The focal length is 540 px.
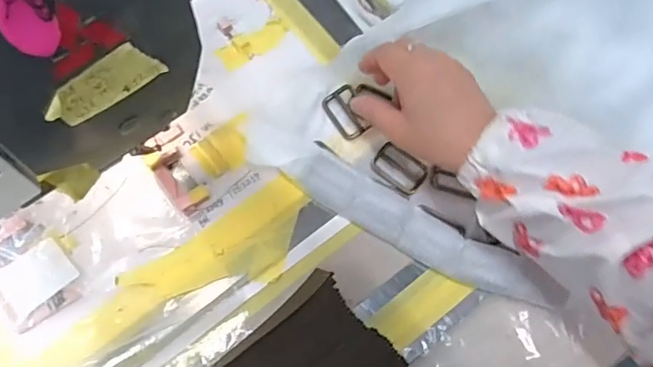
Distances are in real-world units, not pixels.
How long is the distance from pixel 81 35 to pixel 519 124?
252 mm

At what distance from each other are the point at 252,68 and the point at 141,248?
0.178 m

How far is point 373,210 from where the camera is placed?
412 mm

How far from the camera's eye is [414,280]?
40.9 cm

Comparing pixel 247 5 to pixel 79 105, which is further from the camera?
pixel 247 5

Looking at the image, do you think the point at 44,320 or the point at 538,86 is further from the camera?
the point at 538,86

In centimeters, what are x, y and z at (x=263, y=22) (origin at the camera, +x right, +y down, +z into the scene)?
(-5.5, -14.1, 48.7)

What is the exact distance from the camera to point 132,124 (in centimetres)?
29.4

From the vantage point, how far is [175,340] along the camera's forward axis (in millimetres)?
381

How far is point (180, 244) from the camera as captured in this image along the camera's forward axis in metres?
0.409

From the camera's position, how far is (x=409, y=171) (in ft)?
1.438

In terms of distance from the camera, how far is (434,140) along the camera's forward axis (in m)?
0.364

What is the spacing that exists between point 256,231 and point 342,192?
2.86 inches

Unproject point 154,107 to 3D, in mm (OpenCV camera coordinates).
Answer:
(-92, -40, 290)

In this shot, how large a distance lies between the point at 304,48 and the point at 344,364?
0.265 meters

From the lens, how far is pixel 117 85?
25.7cm

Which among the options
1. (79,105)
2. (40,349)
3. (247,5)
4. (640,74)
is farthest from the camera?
(247,5)

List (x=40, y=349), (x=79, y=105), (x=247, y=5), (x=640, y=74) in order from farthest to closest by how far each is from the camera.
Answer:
(x=247, y=5) → (x=640, y=74) → (x=40, y=349) → (x=79, y=105)

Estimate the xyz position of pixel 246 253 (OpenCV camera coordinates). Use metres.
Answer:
(-0.061, 0.054, 0.408)

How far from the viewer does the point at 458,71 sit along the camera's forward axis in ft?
1.219

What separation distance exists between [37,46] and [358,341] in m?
0.255
